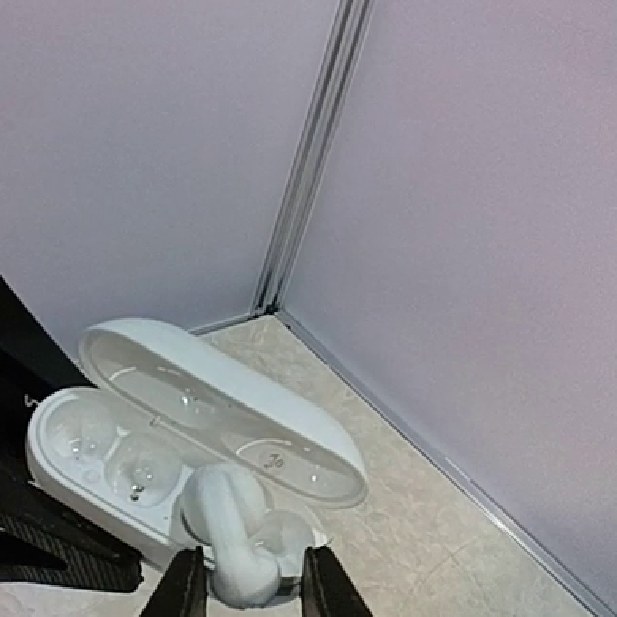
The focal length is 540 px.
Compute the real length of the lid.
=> ~64 mm
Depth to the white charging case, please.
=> ~101 mm
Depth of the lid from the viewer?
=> ~104 mm
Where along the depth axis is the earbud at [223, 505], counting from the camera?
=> ~93 mm
